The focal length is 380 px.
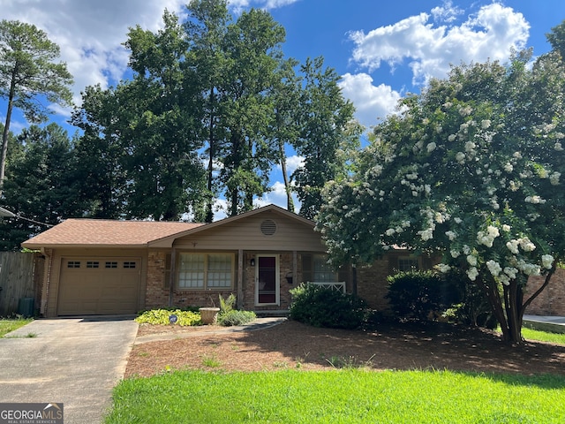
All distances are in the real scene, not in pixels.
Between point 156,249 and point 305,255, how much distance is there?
17.8ft

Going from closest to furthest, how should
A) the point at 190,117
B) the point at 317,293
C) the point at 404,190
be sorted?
the point at 404,190, the point at 317,293, the point at 190,117

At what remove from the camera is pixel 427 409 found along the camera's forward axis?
4.11 meters

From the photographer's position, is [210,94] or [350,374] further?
[210,94]

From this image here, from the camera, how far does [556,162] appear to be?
744 cm

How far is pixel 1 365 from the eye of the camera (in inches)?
241

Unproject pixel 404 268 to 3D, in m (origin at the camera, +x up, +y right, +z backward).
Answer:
(-2.29, 5.00, -15.45)

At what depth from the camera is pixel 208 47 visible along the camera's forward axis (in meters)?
27.2

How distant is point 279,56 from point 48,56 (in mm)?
16341

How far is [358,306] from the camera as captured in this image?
1046 cm

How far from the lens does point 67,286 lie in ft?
42.3

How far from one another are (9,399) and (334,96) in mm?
26984

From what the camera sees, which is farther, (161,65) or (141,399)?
(161,65)

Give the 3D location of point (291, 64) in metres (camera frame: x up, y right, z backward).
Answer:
(11.79, 0.74, -30.11)

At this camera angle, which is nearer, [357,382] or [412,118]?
[357,382]

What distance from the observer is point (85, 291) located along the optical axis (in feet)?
42.7

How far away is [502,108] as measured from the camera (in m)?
8.38

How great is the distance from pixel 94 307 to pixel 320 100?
818 inches

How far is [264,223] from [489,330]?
789cm

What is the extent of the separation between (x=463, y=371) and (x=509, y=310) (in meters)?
4.21

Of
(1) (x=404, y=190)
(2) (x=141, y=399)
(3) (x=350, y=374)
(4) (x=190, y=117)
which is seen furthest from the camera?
(4) (x=190, y=117)

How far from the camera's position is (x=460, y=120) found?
772 centimetres

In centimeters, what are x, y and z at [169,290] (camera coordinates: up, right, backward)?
(-271, -393, -1309)
